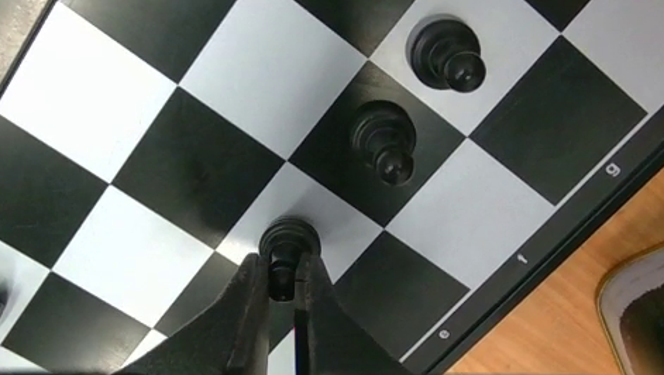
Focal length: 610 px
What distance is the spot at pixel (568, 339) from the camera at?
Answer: 20 cm
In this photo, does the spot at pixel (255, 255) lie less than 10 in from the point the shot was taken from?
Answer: yes
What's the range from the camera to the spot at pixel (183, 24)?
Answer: 13 cm
